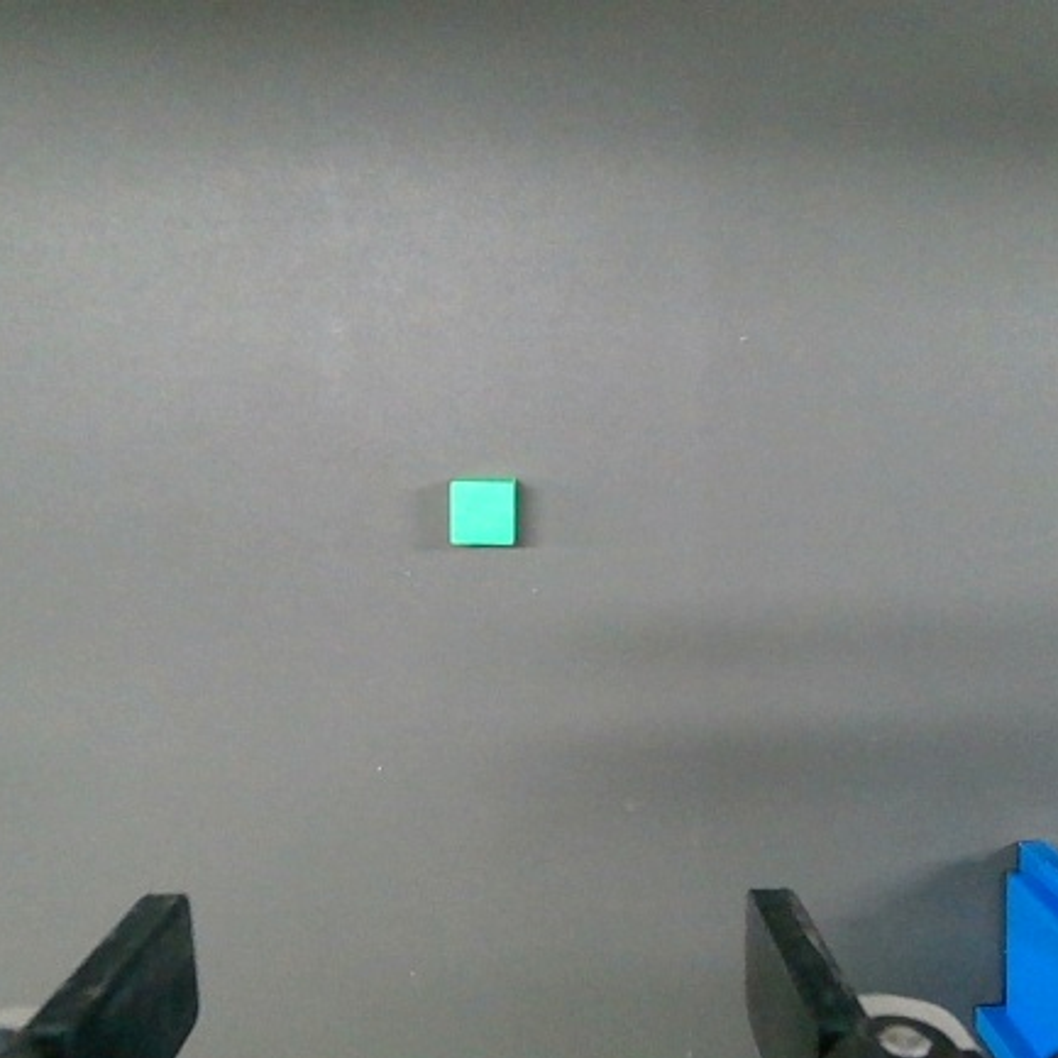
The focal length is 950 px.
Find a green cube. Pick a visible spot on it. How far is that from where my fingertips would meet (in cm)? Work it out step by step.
Where the fingertips would meet: at (473, 955), depth: about 16.4 cm
Green cube: at (485, 507), depth: about 55.3 cm
Forward = object depth - fingertip depth = 55.3 - 16.4 = 38.9 cm
Right of the fingertips: about -1.8 cm
Down from the fingertips: about -11.5 cm
Distance = sqrt(forward^2 + right^2 + down^2) = sqrt(38.9^2 + (-1.8)^2 + (-11.5)^2) = 40.6 cm
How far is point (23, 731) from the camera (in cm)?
59.0
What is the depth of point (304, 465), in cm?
55.9
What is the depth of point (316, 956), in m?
0.615
